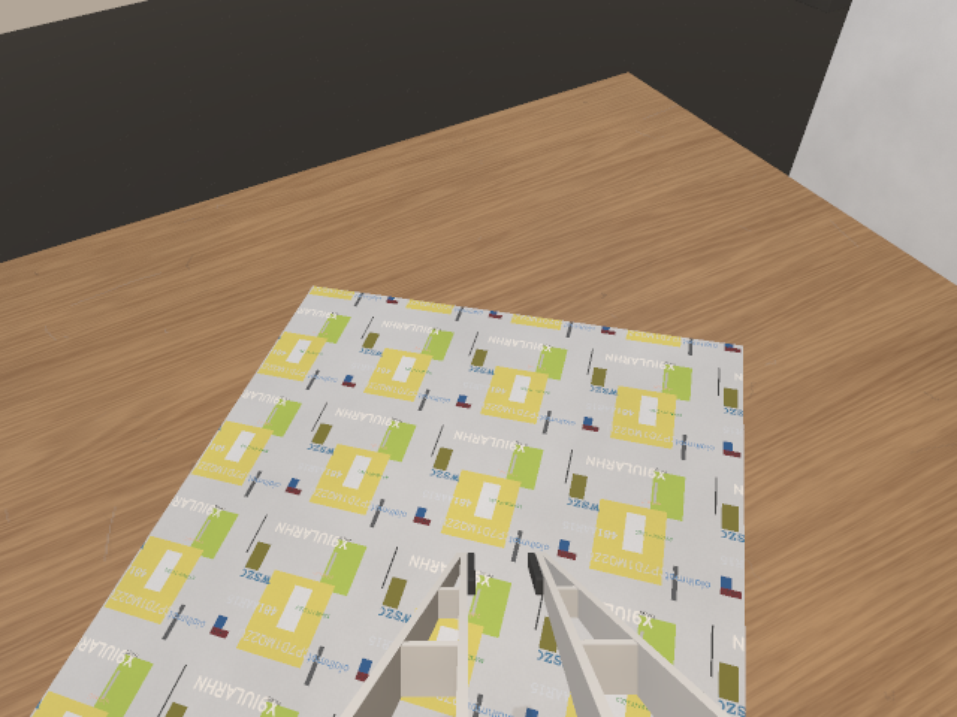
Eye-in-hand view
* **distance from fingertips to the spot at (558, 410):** 8.9 centimetres
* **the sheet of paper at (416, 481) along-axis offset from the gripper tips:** 6.2 centimetres
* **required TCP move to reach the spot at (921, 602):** 13.3 centimetres right, 2.0 centimetres down and 1.6 centimetres forward
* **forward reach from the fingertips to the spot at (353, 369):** 10.3 centimetres
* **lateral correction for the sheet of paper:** Left
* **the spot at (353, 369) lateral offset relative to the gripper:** 6.1 centimetres left
